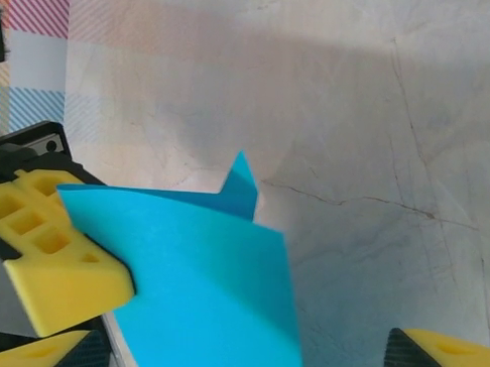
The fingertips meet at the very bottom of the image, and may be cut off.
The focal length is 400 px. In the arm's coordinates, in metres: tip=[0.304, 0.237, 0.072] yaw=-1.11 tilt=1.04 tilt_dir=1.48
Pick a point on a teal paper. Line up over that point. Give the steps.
Teal paper: pixel (208, 325)
Spot straight below the gripper: (281, 340)
Offset right in the picture ≈ -0.029 m
Offset up in the picture ≈ -0.002 m
Picture right, in the arm's axes = (cos(yaw), sin(yaw)) = (cos(-1.11), sin(-1.11)) = (0.445, -0.896)
Picture up, in the arm's axes = (-sin(yaw), cos(yaw)) = (0.896, 0.445)
Move = offset right · picture right + offset up · picture up = -0.029 · (0.445, -0.896) + (-0.002) · (0.896, 0.445) = (-0.015, 0.025) m
New position = tip + move = (0.304, 0.237) + (-0.015, 0.025) = (0.289, 0.262) m
Length of the move = √((-0.015)² + 0.025²) = 0.029 m
Lined up before the move (within 0.02 m)? 0.029 ≥ 0.02, so no
